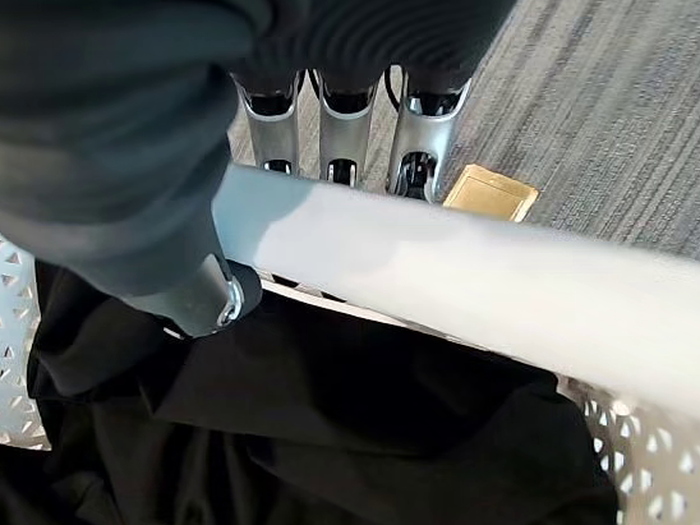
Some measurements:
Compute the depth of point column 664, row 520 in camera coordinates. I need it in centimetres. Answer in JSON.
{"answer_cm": 9.3}

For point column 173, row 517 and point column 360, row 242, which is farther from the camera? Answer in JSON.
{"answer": "point column 173, row 517"}

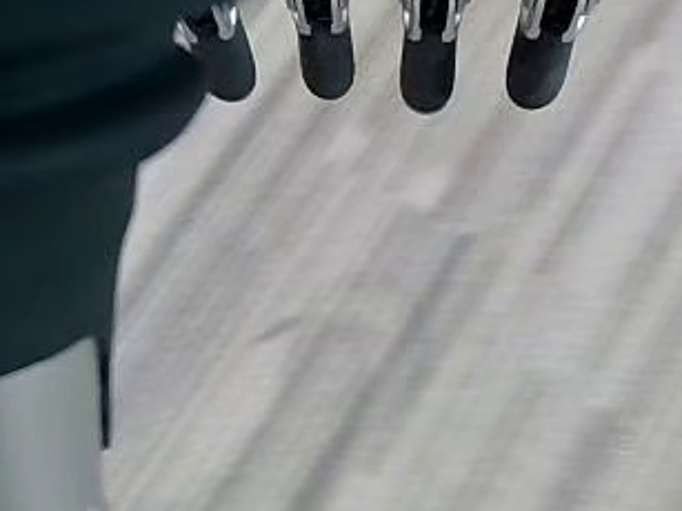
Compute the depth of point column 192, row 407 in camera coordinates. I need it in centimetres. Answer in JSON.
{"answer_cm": 70.5}

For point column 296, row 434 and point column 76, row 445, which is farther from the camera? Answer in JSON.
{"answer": "point column 296, row 434"}

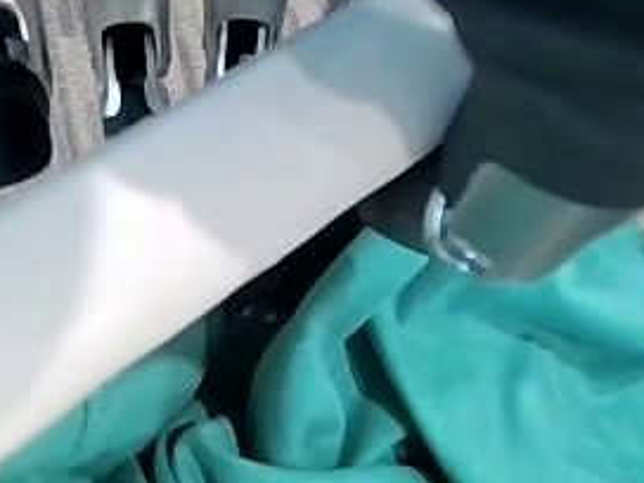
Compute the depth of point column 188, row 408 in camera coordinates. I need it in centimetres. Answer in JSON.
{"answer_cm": 15.1}

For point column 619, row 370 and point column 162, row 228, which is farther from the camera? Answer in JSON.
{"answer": "point column 619, row 370"}

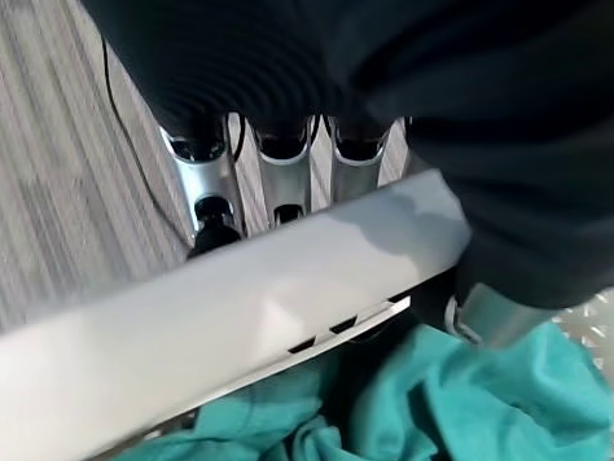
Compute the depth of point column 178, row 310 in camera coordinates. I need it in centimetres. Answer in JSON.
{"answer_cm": 8.2}

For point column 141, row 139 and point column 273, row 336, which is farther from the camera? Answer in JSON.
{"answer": "point column 141, row 139"}

